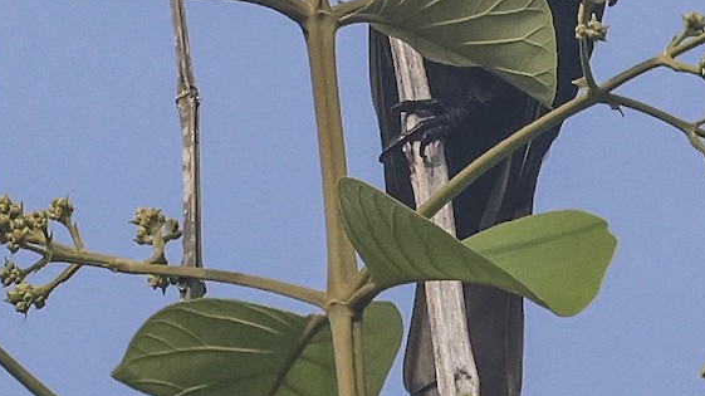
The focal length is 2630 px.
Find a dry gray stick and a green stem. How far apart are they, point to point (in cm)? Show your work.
Dry gray stick: pixel (190, 175), depth: about 105.1 cm
Green stem: pixel (187, 274), depth: about 101.0 cm
Offset across the image: about 3.6 cm
Depth offset = 105.1 - 101.0 = 4.1 cm
Straight-line distance = sqrt(offset across the image^2 + depth offset^2) = sqrt(3.6^2 + 4.1^2) = 5.5 cm
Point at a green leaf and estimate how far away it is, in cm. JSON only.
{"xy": [255, 365], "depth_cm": 105.8}
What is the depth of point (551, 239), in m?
1.01
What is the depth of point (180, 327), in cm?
104.2
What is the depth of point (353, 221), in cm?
96.3
